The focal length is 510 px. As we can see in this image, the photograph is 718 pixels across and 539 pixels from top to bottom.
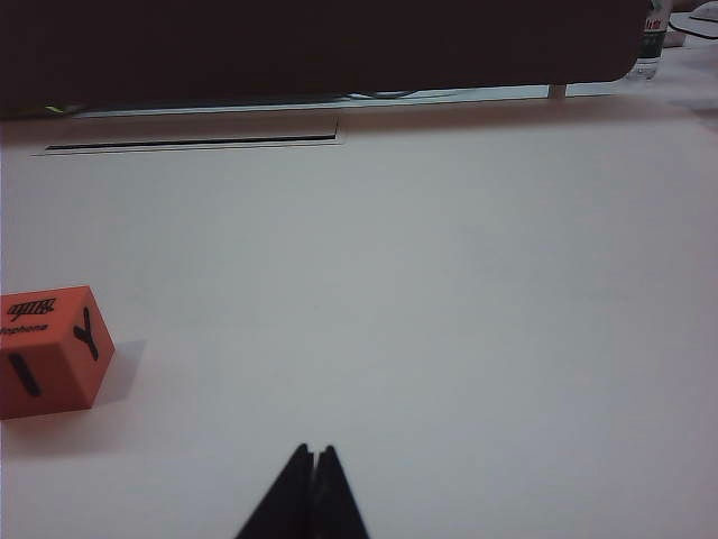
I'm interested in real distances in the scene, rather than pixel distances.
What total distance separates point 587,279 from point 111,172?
51.1cm

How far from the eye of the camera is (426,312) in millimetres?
347

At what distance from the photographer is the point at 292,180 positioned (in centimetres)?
54.3

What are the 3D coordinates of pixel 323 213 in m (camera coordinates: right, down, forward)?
(-0.039, -0.050, 0.475)

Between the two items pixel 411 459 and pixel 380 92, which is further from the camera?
pixel 380 92

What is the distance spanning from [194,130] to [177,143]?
0.049 meters

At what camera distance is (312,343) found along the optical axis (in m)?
0.327

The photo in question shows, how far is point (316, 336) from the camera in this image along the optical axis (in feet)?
1.089

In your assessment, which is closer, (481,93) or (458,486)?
(458,486)

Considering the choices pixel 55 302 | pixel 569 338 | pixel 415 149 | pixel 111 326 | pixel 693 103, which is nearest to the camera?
pixel 55 302

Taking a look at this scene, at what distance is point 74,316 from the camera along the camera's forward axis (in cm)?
28.3

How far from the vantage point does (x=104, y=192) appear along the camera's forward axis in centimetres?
53.7

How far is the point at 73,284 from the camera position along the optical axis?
15.57 inches

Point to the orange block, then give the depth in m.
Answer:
(52, 349), 0.264 m

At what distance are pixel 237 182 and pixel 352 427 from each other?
0.350 m

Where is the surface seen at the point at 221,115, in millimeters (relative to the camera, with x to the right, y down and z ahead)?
(-211, -224, 752)

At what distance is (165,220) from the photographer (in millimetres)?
478

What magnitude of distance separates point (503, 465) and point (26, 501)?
0.228 metres
